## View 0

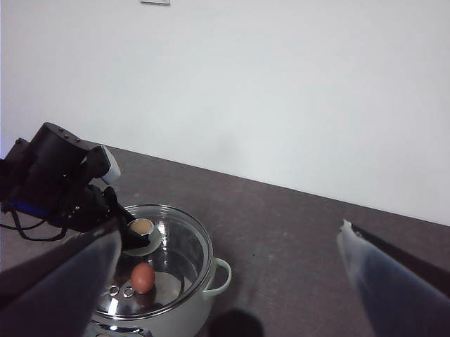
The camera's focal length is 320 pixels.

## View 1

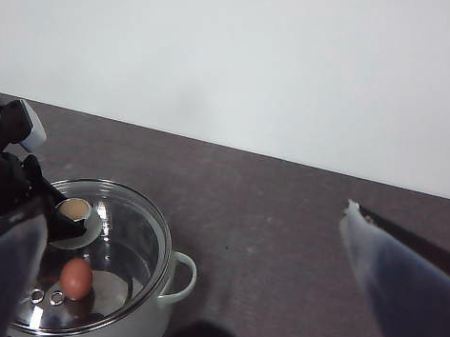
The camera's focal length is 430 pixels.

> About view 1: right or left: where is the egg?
left
